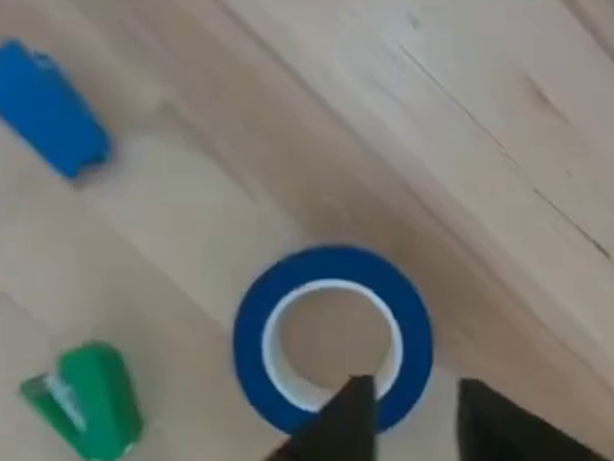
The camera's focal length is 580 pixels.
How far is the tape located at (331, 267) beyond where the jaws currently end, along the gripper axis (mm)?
75
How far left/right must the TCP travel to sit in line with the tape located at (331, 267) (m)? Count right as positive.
-0.021
